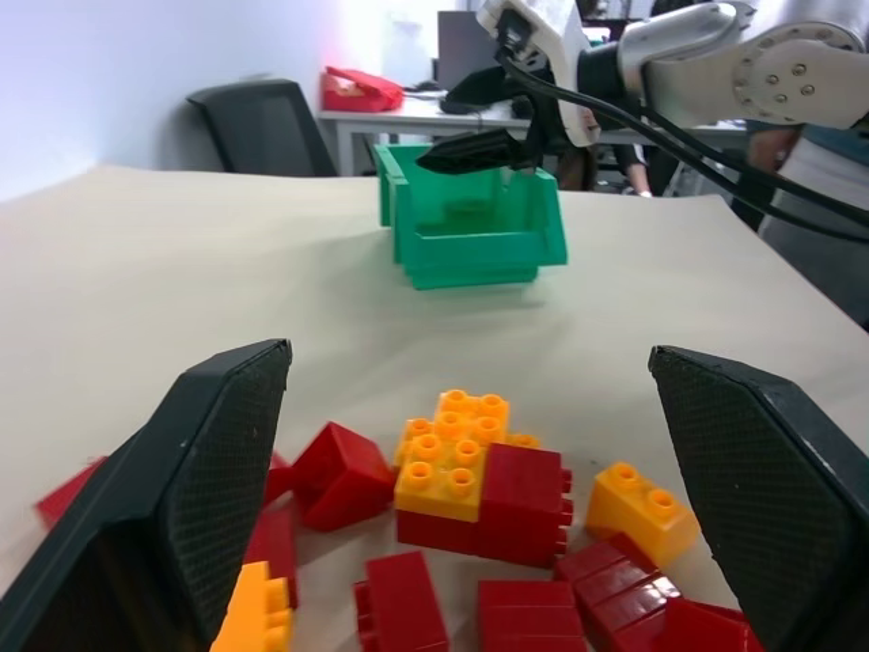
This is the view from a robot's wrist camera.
<question>depth of the green block at (508,238)
I need it in centimeters.</question>
<answer>39.2 centimeters</answer>
<question>Could you tell me the width of the yellow brick at (441,472) (centimeters)?</question>
<answer>3.1 centimeters</answer>
<question>From the camera, how far is the yellow brick at (441,472) (centimeters)?</question>
<answer>20.8 centimeters</answer>
